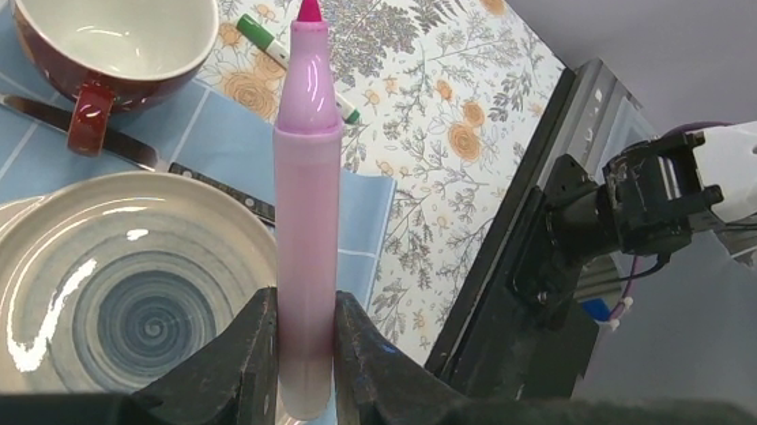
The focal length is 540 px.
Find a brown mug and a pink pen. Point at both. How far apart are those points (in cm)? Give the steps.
Brown mug: at (113, 7), depth ~ 34.3 cm
Pink pen: at (308, 134), depth ~ 10.4 cm
Gap in the image plane ~ 18.1 cm
Depth gap = 34.3 - 10.4 = 23.9 cm
Total distance = sqrt(gap in the image plane**2 + depth gap**2) = sqrt(18.1**2 + 23.9**2) = 30.0 cm
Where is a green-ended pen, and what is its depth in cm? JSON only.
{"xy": [259, 36], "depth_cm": 42.2}
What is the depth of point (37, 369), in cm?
27.6
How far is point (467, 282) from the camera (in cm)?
45.7
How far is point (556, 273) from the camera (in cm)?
50.3
